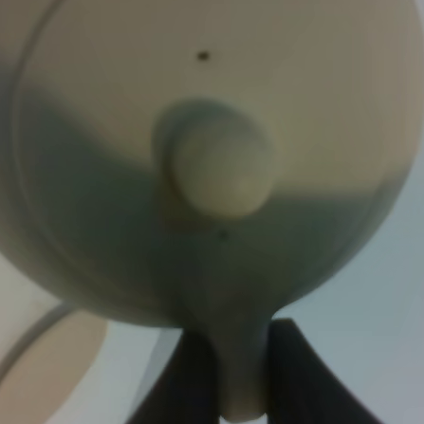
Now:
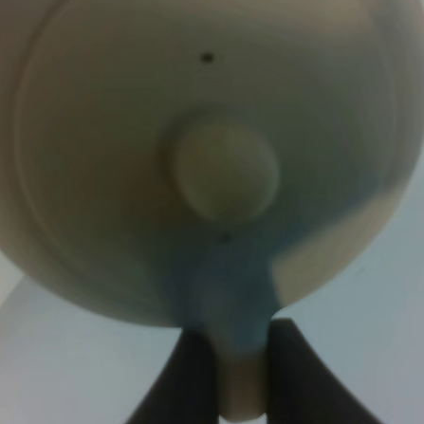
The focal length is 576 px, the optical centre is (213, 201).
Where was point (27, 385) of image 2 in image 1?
hidden
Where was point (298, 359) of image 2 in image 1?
on the gripper
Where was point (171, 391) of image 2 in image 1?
on the gripper
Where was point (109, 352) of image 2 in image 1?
hidden
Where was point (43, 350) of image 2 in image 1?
hidden
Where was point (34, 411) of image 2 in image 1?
hidden
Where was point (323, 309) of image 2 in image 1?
out of view
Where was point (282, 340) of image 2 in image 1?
on the gripper
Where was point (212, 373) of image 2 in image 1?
on the gripper
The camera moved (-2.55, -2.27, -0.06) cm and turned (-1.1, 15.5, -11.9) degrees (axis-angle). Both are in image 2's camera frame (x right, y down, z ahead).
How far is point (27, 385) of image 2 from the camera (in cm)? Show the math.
Same point in image 1: hidden, so can't triangulate
Depth by eye: about 60.6 cm
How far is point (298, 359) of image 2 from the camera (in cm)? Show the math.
Same point in image 1: it moves with the camera, so can't triangulate
Depth by eye: about 9.8 cm
